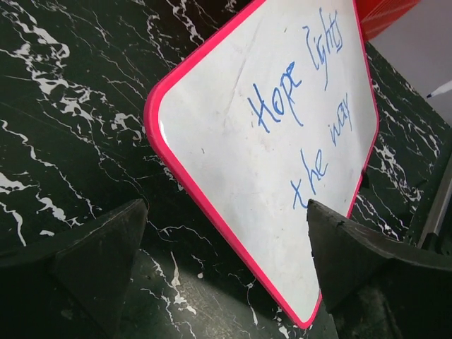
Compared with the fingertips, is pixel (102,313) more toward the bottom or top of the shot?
bottom
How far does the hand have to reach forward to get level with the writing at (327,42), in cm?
approximately 21.7 cm
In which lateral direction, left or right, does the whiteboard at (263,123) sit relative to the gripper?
right
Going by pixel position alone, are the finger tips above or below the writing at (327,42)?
below
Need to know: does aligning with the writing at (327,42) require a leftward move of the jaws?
no
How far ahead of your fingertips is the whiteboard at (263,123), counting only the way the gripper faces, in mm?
approximately 80 mm
